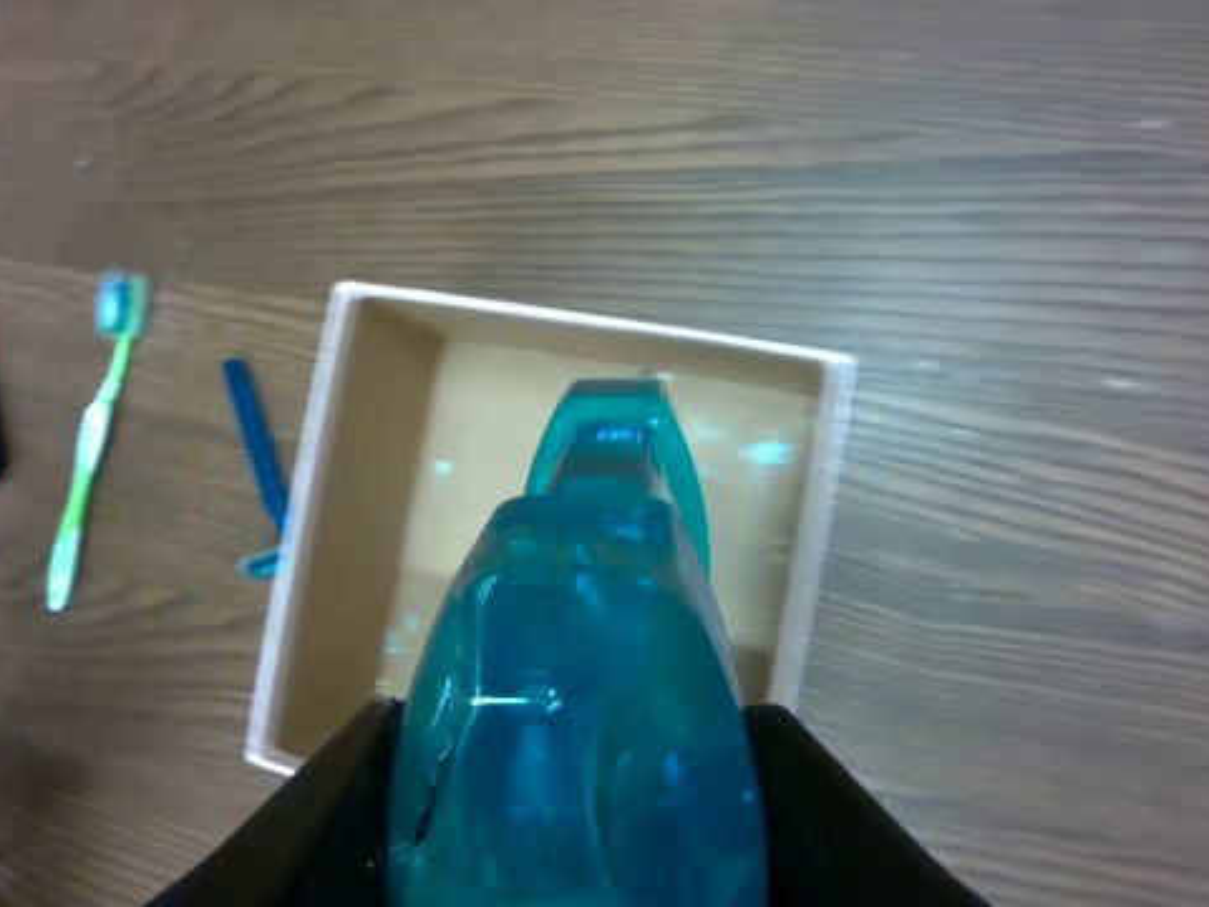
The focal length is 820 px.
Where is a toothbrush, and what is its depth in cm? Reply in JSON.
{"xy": [127, 288], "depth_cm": 43.8}
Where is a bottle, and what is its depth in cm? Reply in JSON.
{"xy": [573, 802], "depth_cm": 7.3}
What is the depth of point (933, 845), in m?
0.344
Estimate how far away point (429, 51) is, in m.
0.421
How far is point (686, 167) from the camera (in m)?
0.386
